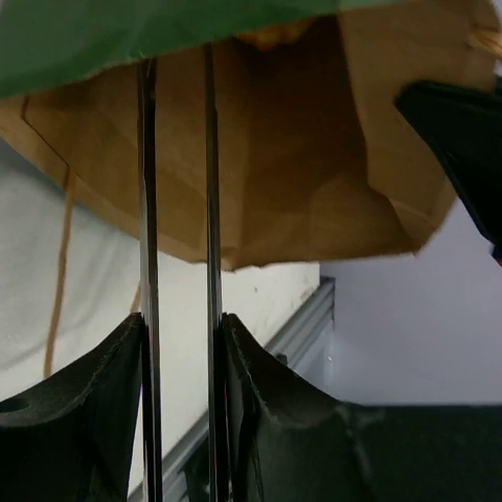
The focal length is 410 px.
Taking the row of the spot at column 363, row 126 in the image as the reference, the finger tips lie below it.
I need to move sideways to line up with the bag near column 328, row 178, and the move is 87 millimetres to the right.
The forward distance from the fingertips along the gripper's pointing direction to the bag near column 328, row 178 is 136 millimetres.
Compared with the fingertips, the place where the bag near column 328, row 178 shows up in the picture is higher.
